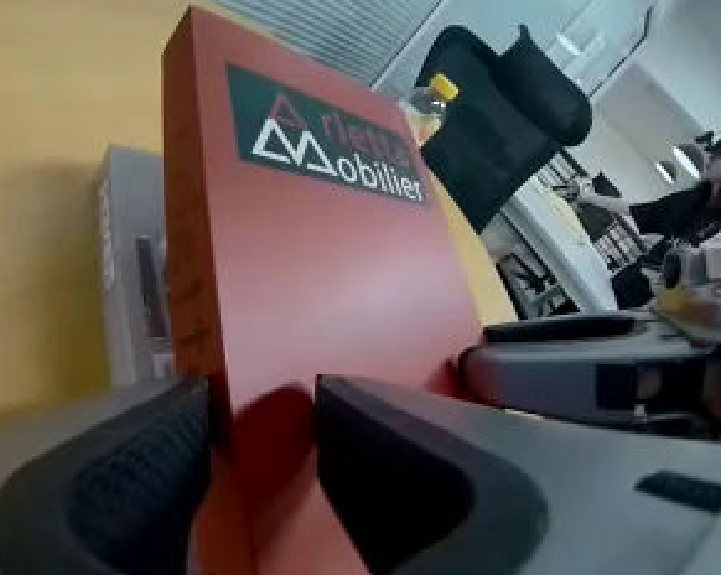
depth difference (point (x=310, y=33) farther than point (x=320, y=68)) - 705mm
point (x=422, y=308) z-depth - 167mm
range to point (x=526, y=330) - 228mm
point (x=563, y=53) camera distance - 1993mm
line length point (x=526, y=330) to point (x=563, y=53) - 2564mm
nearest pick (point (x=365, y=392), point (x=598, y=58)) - point (x=365, y=392)
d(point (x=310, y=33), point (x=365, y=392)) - 1065mm
